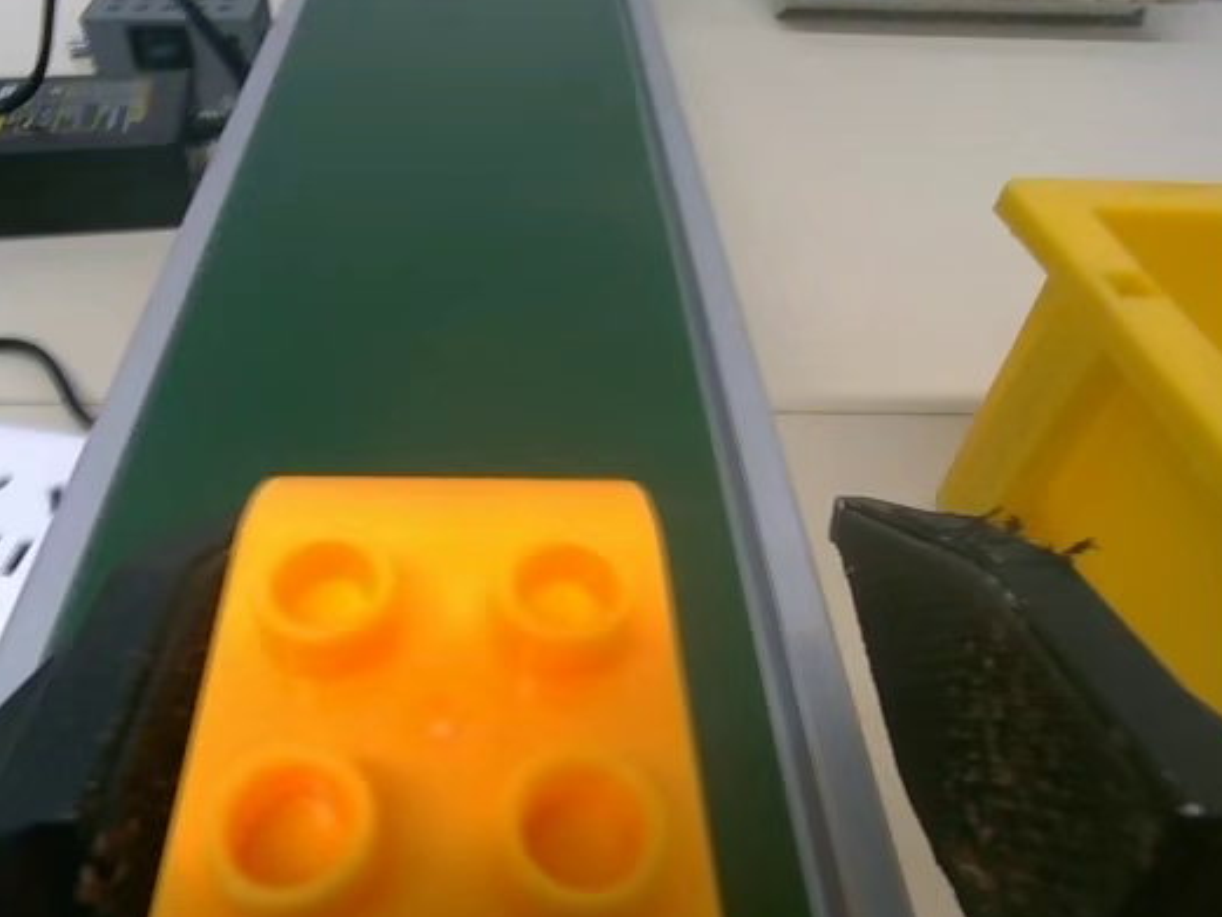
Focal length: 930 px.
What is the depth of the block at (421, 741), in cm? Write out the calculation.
Real span ≈ 3.6 cm
Edge pixels: (191, 741), (690, 741)
Apparent span = 690 - 191 = 499 px
Distance = focal length * real span / apparent span = 930 * 3.6 / 499 = 6.7 cm
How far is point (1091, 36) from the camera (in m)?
0.425
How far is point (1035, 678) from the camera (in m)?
0.066
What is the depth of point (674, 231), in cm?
16.6
